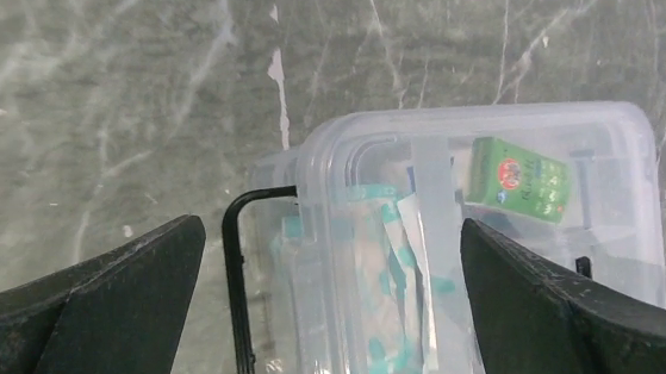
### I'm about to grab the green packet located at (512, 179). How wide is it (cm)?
about 3.1 centimeters

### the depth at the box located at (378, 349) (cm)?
about 19.2 centimeters

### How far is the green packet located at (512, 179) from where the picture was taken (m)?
about 0.230 meters

